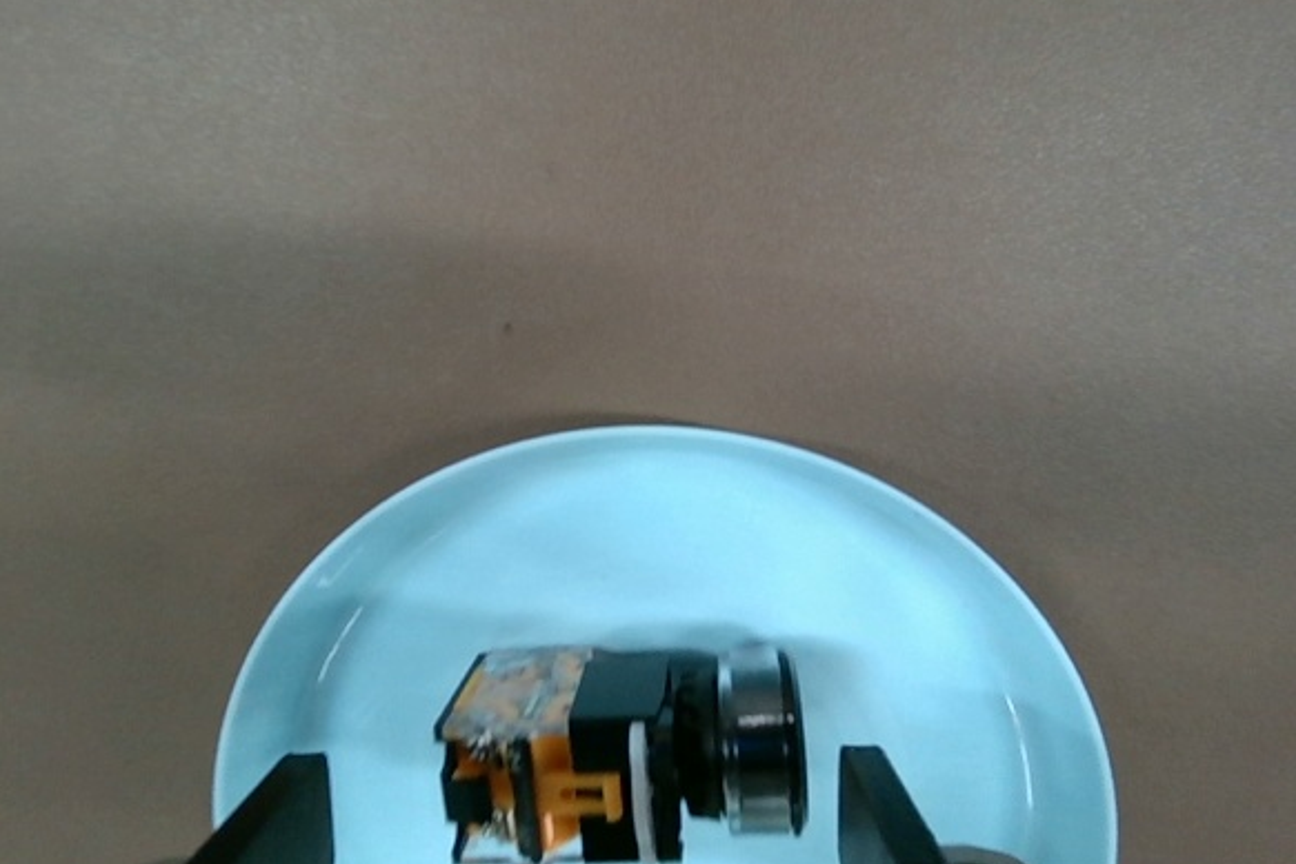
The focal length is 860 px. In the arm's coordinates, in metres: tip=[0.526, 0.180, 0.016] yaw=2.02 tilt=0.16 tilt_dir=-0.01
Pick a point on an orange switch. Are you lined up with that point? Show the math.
Orange switch: at (619, 760)
Spot straight below the gripper: (590, 765)
Gap right in the image ≈ 0.007 m
Gap up in the image ≈ 0.008 m
Image right, in the arm's axes = (cos(yaw), sin(yaw)) = (cos(2.02), sin(2.02)) = (-0.434, 0.901)
Image up, in the arm's axes = (-sin(yaw), cos(yaw)) = (-0.901, -0.434)
Move = gap right × image right + gap up × image up = 0.007 × (-0.434, 0.901) + 0.008 × (-0.901, -0.434) = (-0.010, 0.003) m
Goal = tip + move = (0.526, 0.180) + (-0.010, 0.003) = (0.516, 0.183) m
Length of the move = √((-0.010)² + 0.003²) = 0.010 m
Lined up (within 0.02 m)? 0.010 < 0.02, so yes
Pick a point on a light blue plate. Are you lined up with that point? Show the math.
Light blue plate: at (596, 543)
Spot straight below the gripper: (590, 765)
Gap right in the image ≈ -0.001 m
Gap up in the image ≈ 0.035 m
Image right, in the arm's axes = (cos(yaw), sin(yaw)) = (cos(2.02), sin(2.02)) = (-0.434, 0.901)
Image up, in the arm's axes = (-sin(yaw), cos(yaw)) = (-0.901, -0.434)
Move = gap right × image right + gap up × image up = -0.001 × (-0.434, 0.901) + 0.035 × (-0.901, -0.434) = (-0.031, -0.016) m
Goal = tip + move = (0.526, 0.180) + (-0.031, -0.016) = (0.495, 0.164) m
Length of the move = √((-0.031)² + (-0.016)²) = 0.035 m
Lined up (within 0.02 m)? 0.035 ≥ 0.02, so no
